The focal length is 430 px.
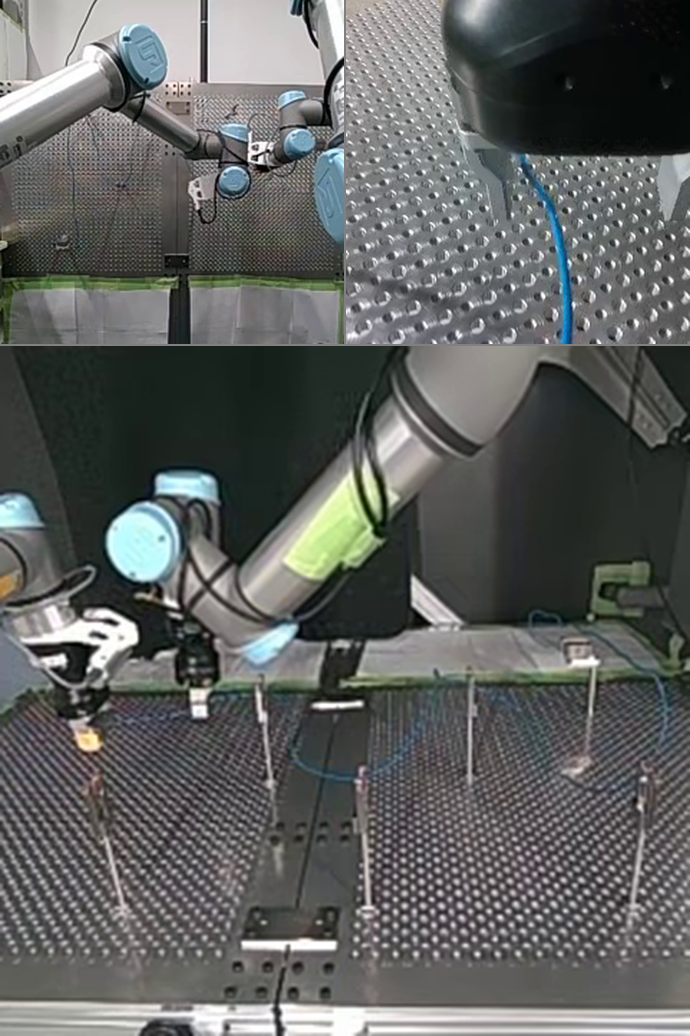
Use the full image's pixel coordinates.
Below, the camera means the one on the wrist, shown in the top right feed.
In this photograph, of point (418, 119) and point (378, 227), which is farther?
point (418, 119)

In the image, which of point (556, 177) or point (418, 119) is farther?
point (418, 119)

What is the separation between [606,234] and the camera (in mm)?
317

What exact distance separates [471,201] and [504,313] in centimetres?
9.8

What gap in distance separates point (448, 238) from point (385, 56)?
0.274 meters

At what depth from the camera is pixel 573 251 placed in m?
0.302

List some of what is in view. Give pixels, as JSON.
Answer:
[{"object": "blue cable", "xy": [557, 244]}]

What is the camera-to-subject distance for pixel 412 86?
0.451 meters

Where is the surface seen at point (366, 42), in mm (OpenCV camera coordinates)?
(-170, -147, 514)

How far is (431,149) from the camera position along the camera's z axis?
0.377 metres

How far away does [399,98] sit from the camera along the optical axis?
433 mm

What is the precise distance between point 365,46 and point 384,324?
353 mm

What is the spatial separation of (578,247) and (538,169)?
86 mm

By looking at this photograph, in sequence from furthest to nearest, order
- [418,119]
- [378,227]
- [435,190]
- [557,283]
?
[418,119], [435,190], [378,227], [557,283]

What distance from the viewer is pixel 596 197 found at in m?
0.346

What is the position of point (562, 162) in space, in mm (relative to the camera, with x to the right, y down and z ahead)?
(39, -8, 376)

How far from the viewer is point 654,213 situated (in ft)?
1.103

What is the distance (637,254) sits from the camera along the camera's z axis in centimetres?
30.4
